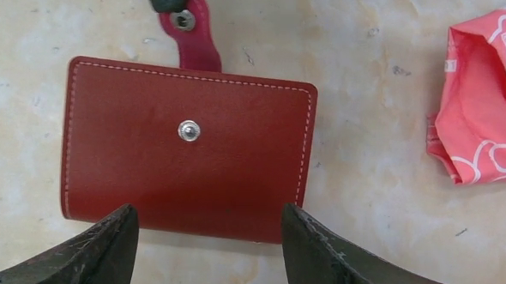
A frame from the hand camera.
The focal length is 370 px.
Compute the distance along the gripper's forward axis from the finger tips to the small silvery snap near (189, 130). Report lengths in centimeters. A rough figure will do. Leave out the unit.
3
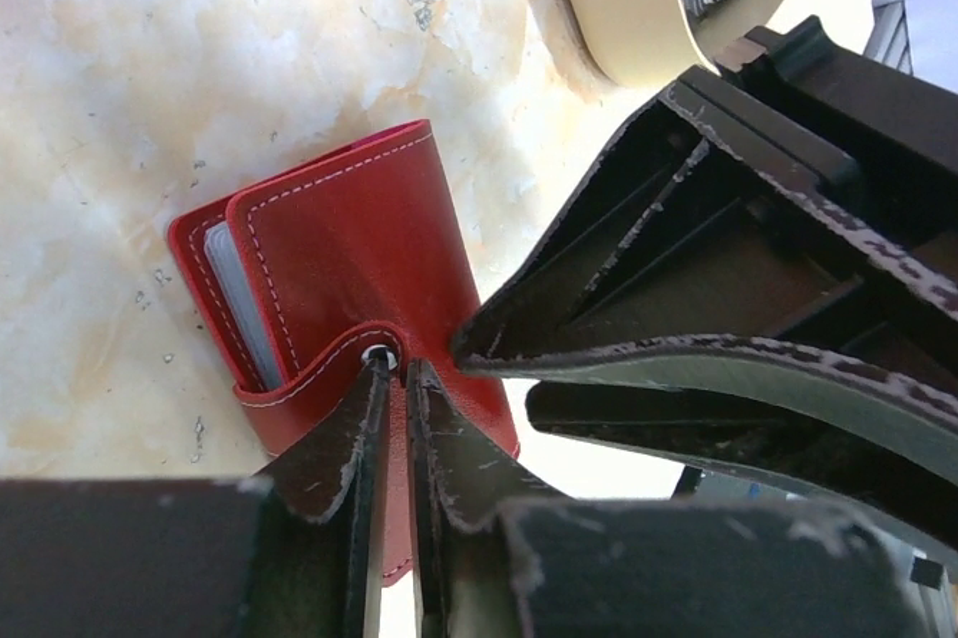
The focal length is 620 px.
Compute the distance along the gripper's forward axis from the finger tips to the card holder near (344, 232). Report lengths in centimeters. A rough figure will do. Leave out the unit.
2
